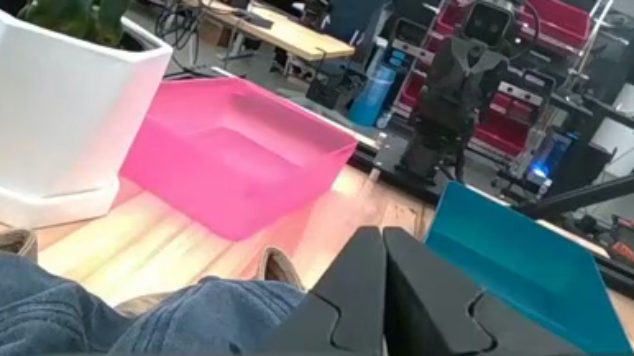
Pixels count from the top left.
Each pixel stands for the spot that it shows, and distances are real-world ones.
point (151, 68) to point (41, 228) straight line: 140 millimetres
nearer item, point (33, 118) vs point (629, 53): Point (33, 118)
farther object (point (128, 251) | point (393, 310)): Point (128, 251)
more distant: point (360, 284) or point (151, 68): Point (151, 68)
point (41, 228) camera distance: 386 millimetres
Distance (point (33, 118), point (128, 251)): 116 millimetres
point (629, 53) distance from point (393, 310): 4703 millimetres
